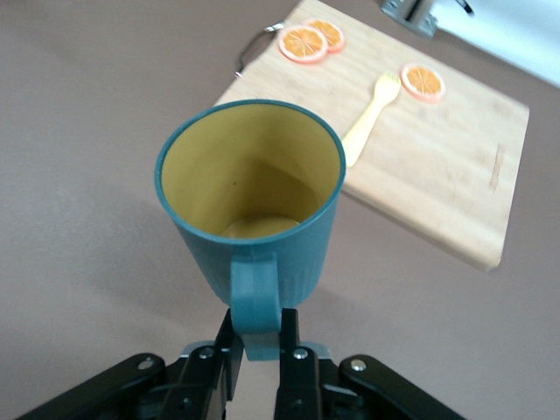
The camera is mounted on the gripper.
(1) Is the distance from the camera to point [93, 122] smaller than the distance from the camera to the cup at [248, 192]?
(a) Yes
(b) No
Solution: b
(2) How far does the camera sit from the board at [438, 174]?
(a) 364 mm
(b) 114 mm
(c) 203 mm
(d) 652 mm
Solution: a
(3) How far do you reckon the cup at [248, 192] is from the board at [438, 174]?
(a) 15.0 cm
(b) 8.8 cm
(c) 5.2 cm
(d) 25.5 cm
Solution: d
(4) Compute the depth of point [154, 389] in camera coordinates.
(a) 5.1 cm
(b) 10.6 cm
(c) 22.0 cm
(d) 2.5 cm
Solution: b
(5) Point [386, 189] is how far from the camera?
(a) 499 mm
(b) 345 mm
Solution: b
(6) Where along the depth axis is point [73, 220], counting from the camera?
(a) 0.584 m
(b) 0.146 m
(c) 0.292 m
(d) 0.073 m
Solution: c
